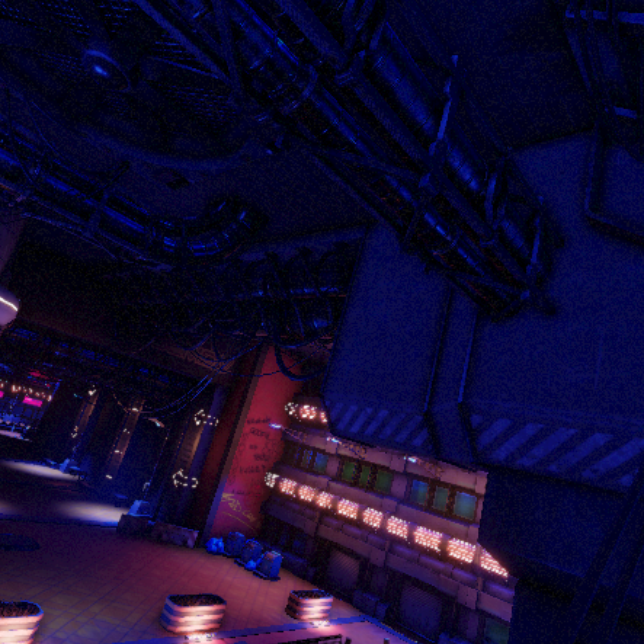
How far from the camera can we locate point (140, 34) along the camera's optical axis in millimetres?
6562

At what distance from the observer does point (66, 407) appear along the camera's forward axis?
161 ft

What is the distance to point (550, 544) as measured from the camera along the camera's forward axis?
6.15 meters

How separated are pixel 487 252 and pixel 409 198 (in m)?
1.92

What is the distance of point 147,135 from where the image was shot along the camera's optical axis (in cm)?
962

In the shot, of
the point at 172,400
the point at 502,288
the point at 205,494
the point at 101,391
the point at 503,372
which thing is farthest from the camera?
the point at 101,391

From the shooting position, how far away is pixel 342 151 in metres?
4.13

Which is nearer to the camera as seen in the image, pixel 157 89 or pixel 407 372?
pixel 157 89

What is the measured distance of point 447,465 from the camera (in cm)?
2355

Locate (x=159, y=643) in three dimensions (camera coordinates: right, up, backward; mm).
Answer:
(-5087, -10166, -15306)

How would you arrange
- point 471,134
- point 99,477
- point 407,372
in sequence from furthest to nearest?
point 99,477
point 407,372
point 471,134

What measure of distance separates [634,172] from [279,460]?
28.8 m

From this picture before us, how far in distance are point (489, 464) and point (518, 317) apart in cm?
237

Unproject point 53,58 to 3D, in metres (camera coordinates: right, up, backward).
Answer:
(-4.64, 4.58, -8.32)

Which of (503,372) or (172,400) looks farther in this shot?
(172,400)

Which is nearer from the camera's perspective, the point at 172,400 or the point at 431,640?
the point at 431,640

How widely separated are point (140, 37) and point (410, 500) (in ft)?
77.8

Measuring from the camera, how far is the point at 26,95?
8.66 m

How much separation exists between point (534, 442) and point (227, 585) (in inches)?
815

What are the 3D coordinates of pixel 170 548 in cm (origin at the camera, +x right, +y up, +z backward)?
(-806, -1224, -2597)

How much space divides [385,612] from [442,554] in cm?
425

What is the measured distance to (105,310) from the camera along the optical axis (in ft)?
84.4

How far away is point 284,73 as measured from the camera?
141 inches
